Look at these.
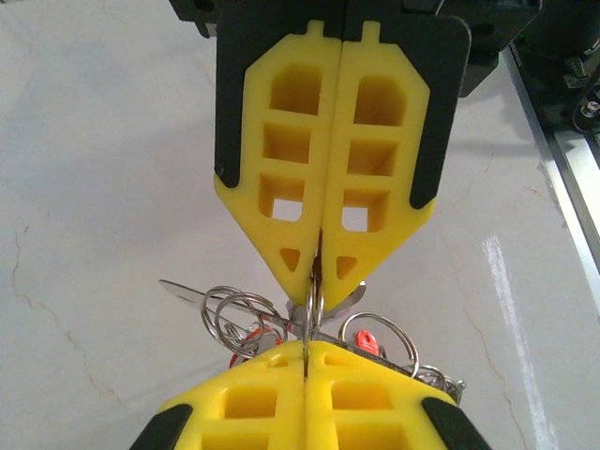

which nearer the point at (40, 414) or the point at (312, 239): point at (312, 239)
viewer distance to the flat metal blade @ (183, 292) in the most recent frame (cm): 30
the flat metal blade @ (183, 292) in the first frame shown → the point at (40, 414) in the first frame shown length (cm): 13
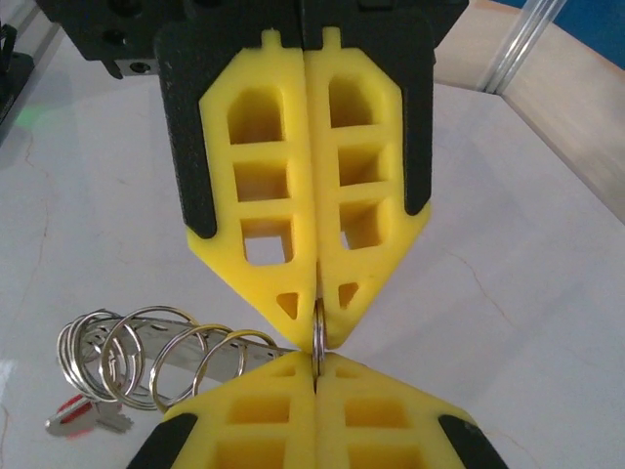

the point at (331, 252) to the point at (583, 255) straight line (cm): 47
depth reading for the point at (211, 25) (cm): 7
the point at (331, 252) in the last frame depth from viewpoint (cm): 8
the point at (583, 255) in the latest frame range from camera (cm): 43
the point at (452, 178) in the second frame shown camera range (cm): 47
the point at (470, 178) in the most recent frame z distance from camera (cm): 48
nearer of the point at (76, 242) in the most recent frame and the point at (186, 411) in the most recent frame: point at (186, 411) in the most recent frame
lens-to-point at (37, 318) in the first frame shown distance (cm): 31
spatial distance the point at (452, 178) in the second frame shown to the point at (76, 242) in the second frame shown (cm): 40
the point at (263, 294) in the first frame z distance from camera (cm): 29
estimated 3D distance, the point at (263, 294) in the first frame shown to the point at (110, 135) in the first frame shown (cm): 26
